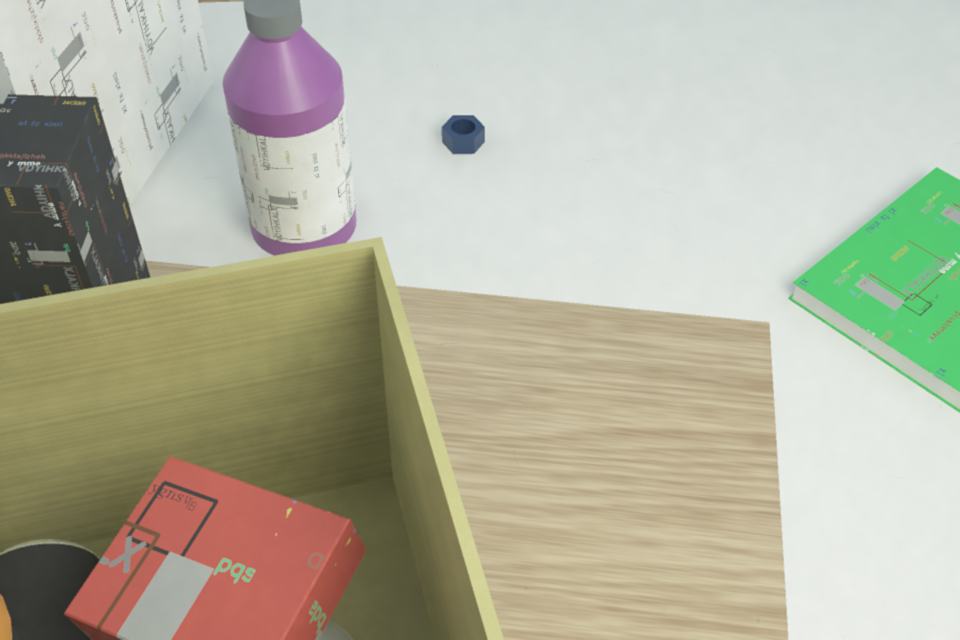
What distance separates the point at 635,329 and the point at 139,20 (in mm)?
358

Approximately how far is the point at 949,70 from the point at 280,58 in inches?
20.18

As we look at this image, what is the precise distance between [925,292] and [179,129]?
497 millimetres

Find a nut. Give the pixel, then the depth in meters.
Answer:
(463, 134), 0.783 meters

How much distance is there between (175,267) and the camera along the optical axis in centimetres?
69.3

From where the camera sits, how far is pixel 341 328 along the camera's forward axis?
19.51 inches

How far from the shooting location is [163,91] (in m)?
0.746

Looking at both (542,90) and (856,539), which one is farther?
(542,90)

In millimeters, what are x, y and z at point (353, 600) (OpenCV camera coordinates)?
(-61, 134, 541)

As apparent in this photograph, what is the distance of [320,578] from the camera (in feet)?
1.401

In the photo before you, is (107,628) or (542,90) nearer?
(107,628)

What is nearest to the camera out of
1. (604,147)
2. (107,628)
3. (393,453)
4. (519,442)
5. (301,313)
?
(107,628)

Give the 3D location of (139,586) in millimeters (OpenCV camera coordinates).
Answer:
(-131, 102, 434)

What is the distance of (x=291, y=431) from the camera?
0.539 metres

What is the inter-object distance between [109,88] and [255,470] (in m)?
0.270

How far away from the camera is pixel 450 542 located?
1.299ft

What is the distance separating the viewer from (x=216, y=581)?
16.94 inches

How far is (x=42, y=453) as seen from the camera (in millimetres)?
504
